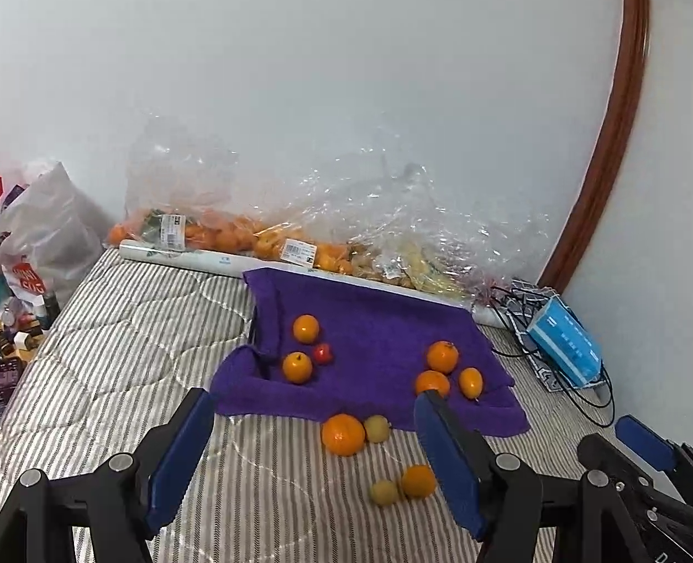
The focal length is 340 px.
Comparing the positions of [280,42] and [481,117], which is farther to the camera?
[481,117]

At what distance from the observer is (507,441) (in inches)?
14.37

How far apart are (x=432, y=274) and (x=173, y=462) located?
21.10 inches

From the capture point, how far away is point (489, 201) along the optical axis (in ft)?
2.18

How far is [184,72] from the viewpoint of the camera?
17.38 inches

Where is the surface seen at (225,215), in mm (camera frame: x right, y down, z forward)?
(-201, -113, 541)

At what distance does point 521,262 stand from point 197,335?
0.74 m

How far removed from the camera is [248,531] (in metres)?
0.20

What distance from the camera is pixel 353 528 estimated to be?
0.760 ft

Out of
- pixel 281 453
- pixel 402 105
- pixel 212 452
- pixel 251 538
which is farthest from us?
pixel 402 105

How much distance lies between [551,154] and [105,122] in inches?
35.46

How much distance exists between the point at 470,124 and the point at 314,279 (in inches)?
16.58

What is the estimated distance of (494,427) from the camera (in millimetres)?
361

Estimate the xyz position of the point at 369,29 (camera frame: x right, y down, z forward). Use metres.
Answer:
(0.050, -0.425, 0.457)

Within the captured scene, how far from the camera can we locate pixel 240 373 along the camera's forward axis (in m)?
0.30

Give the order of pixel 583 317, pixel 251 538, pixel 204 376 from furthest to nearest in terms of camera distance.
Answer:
pixel 583 317 → pixel 204 376 → pixel 251 538

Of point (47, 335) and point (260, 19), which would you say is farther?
point (260, 19)

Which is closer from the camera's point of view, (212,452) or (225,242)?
(212,452)

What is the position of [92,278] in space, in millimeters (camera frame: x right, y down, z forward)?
(-361, -11, 387)

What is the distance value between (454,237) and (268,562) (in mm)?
554

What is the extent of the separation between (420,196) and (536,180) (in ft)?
0.99

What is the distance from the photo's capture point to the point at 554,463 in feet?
1.13

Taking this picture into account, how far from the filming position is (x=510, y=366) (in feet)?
1.65
